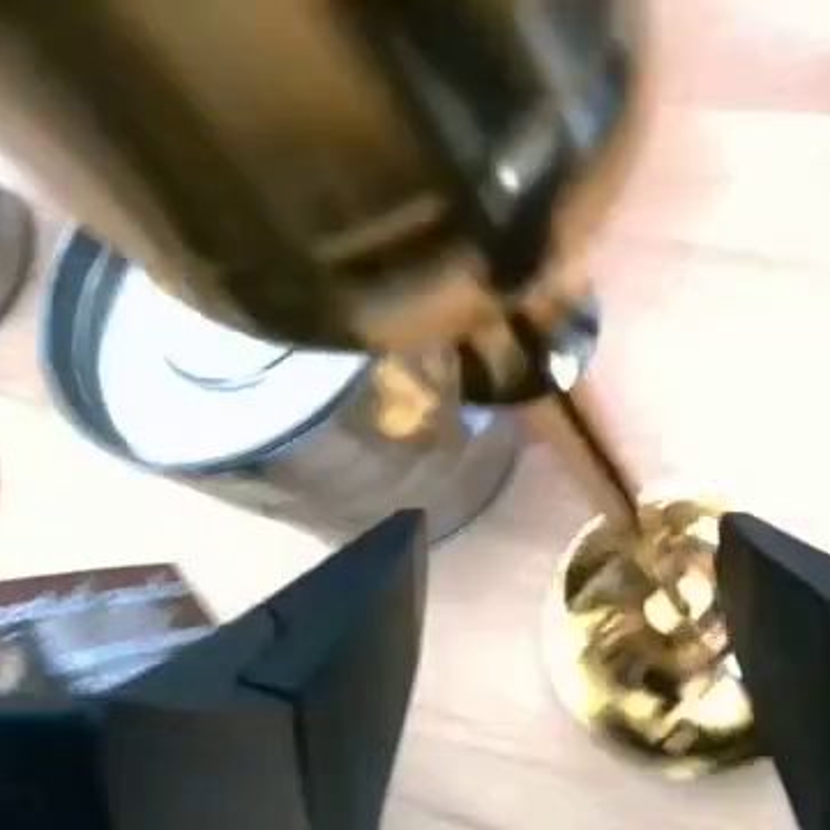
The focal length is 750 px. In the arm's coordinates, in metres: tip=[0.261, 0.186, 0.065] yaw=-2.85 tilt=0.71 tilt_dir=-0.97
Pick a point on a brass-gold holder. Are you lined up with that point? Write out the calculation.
Brass-gold holder: at (665, 635)
Where the gripper would land if lowered vertically: (635, 583)
Gap right in the picture ≈ 0.007 m
Gap up in the picture ≈ -0.012 m
Picture right, in the arm's axes = (cos(yaw), sin(yaw)) = (cos(-2.85), sin(-2.85)) = (-0.958, -0.287)
Picture up, in the arm's axes = (-sin(yaw), cos(yaw)) = (0.287, -0.958)
Move = gap right * picture right + gap up * picture up = 0.007 * (-0.958, -0.287) + (-0.012) * (0.287, -0.958) = (-0.010, 0.009) m
Goal = tip + move = (0.261, 0.186) + (-0.010, 0.009) = (0.251, 0.195) m
Distance to move = sqrt((-0.010)^2 + 0.009^2) = 0.013 m
Lined up (within 0.02 m)? 0.013 < 0.02, so yes
